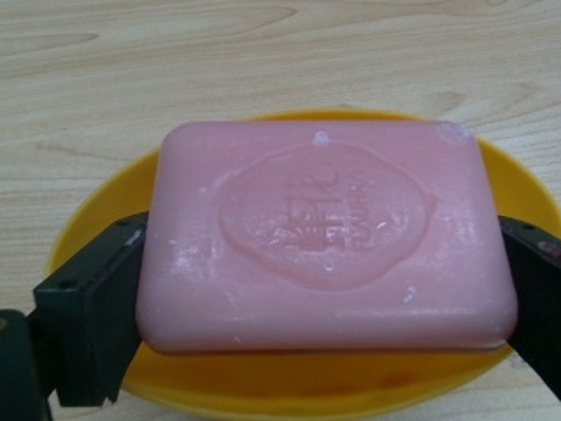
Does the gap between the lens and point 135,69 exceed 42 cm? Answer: No
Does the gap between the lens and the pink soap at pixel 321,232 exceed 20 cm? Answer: No
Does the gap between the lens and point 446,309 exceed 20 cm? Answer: No
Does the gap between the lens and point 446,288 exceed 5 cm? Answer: Yes
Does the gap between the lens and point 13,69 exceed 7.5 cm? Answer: Yes
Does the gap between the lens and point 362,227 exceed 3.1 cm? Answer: Yes
